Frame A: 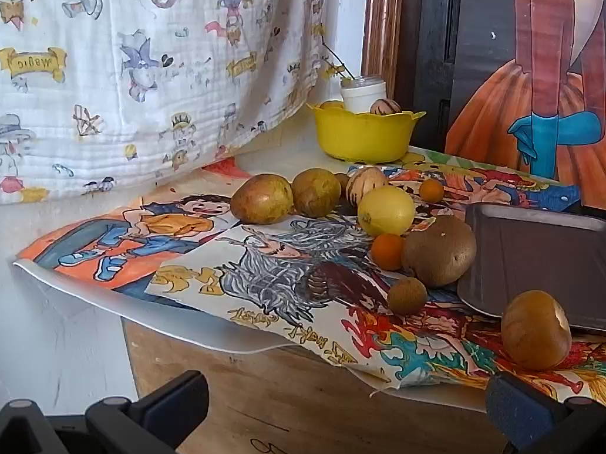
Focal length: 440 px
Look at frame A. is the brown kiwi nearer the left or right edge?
right
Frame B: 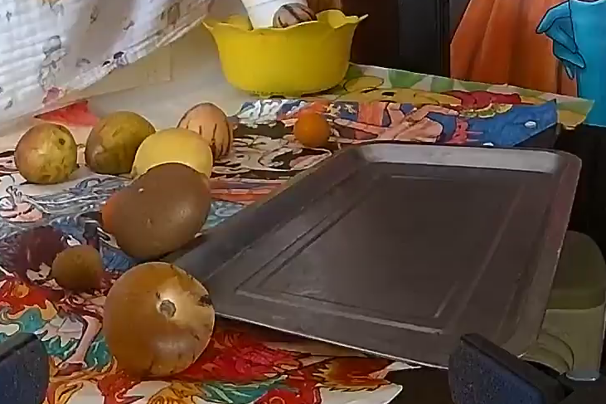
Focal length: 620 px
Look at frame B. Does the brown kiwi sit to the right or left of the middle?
left
